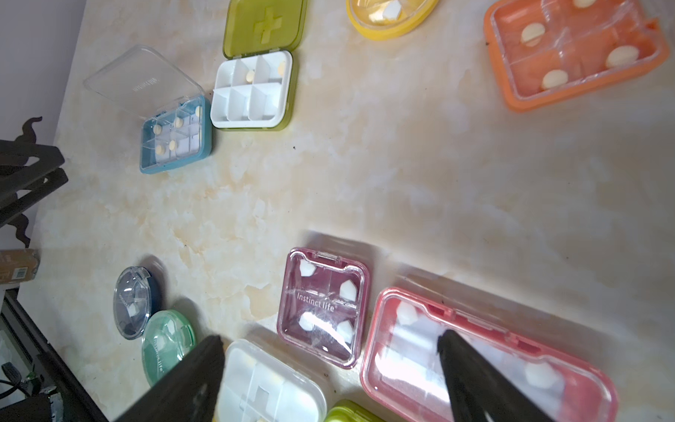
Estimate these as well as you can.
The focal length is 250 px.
What is the distance between the camera and the spot at pixel [413, 270]? Use centimetres. Digits only. 18.1
Given 20 centimeters, is the spot at pixel [257, 174] nearer the camera than that? Answer yes or no. no
From where this photo was taken, how far away is the spot at pixel [442, 280]? Use centimetres. Digits only. 17.3
Estimate the distance that separates the spot at pixel [442, 280] and the spot at pixel [533, 394]. Use centimetres. Digits only. 7.2
Need to know the nearer one: the spot at pixel [39, 280] or the spot at pixel [533, 394]. spot at pixel [533, 394]
The spot at pixel [57, 276]: less than 80 centimeters from camera? Answer yes or no. yes
Along the viewing direction, how far away is the spot at pixel [81, 205]? Use centimetres. Digits only. 39.9
What's the length of the vector from the spot at pixel [81, 205] to the spot at pixel [413, 270]? Use centimetres. Digits only. 52.3
